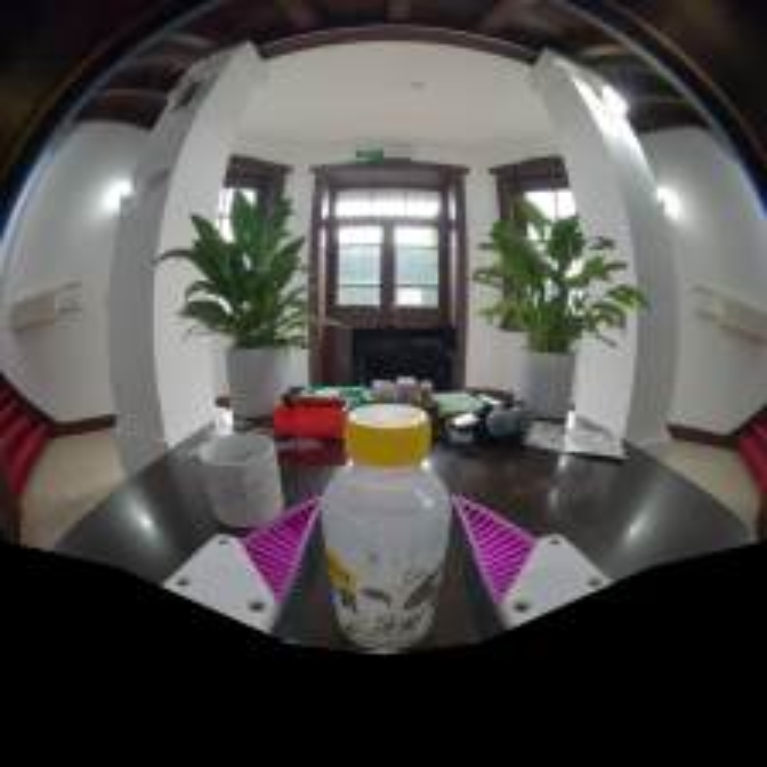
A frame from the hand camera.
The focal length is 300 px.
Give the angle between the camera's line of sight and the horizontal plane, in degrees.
12
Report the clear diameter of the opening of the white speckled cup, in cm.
9
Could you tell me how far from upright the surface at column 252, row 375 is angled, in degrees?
5
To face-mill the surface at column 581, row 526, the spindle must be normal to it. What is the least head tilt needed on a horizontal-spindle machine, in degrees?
90
